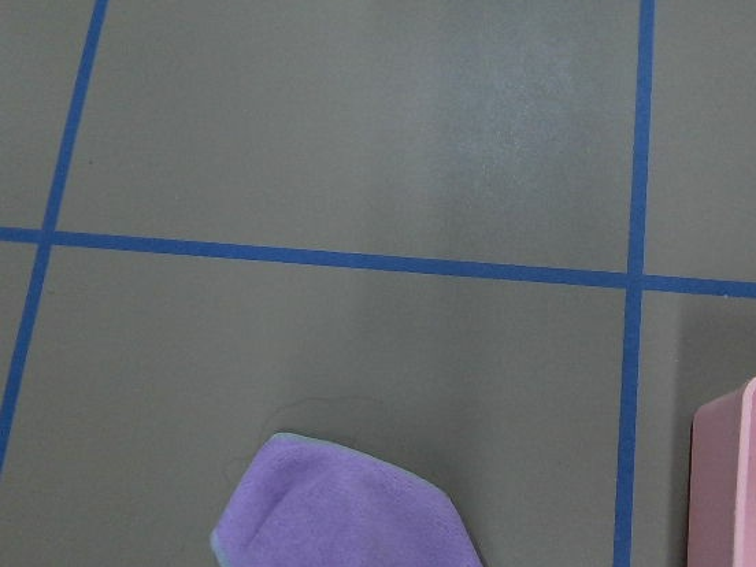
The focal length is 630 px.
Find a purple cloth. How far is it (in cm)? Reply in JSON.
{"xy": [343, 551], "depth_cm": 33.7}
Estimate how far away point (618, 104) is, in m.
0.424
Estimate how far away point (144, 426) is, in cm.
40.8
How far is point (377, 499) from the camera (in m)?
0.365
